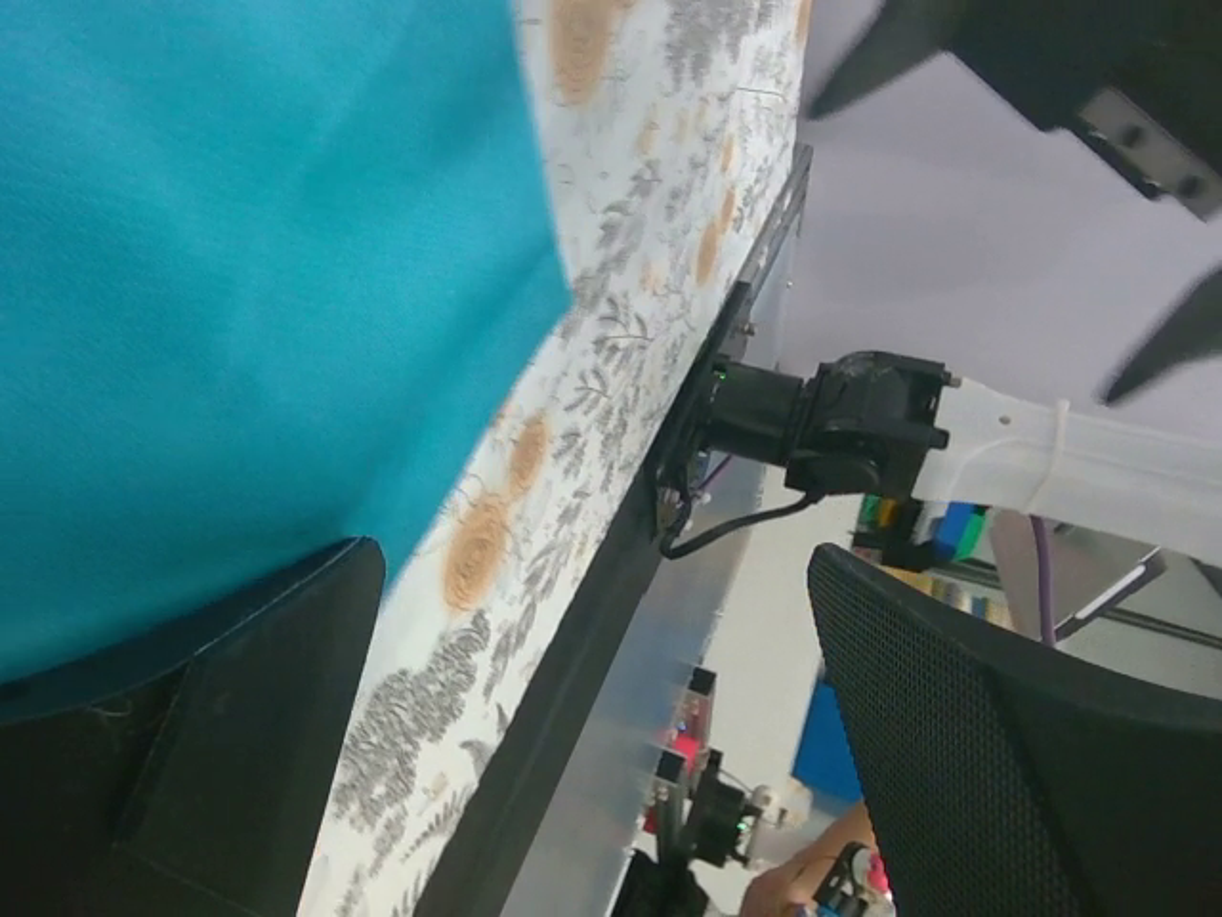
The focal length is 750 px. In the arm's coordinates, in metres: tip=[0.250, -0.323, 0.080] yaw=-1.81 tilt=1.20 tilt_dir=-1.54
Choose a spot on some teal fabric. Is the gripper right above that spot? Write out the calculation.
Teal fabric: pixel (281, 277)
Going straight down, the gripper lands at: (384, 498)
Offset right in the picture ≈ -0.011 m
Offset up in the picture ≈ 0.055 m
Picture right, in the arm's axes = (cos(yaw), sin(yaw)) = (cos(-1.81), sin(-1.81)) = (-0.237, -0.972)
Picture up, in the arm's axes = (-sin(yaw), cos(yaw)) = (0.972, -0.237)
Move = offset right × picture right + offset up × picture up = -0.011 × (-0.237, -0.972) + 0.055 × (0.972, -0.237) = (0.056, -0.002) m
Goal = tip + move = (0.250, -0.323) + (0.056, -0.002) = (0.306, -0.325) m
Distance to move = √(0.056² + (-0.002)²) = 0.056 m
Lined up (within 0.02 m)? 0.056 ≥ 0.02, so no
